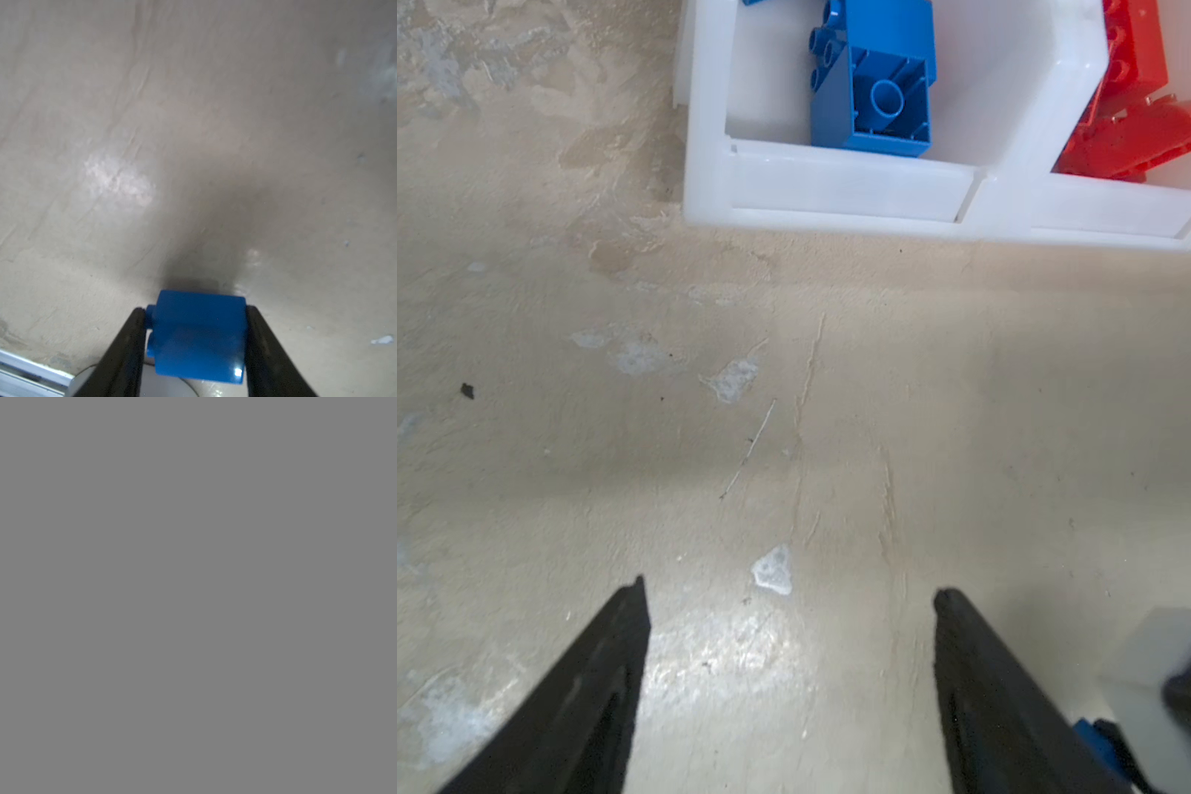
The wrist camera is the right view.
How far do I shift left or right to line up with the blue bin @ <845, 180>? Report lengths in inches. 0.8 in right or so.
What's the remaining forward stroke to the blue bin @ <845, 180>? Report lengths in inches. Around 4.4 in forward.
